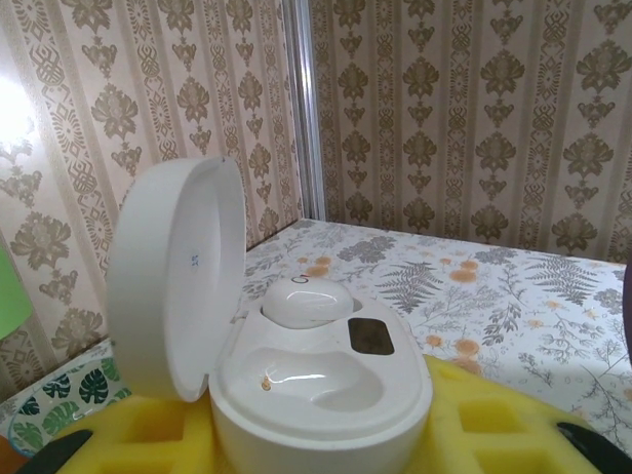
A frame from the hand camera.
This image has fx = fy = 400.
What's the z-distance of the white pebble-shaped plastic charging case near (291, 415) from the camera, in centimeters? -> 6
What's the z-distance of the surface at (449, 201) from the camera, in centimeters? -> 80
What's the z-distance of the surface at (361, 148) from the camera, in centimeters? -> 86
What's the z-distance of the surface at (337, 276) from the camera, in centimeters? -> 67
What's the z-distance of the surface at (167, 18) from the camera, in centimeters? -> 59
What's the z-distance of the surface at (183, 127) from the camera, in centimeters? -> 65
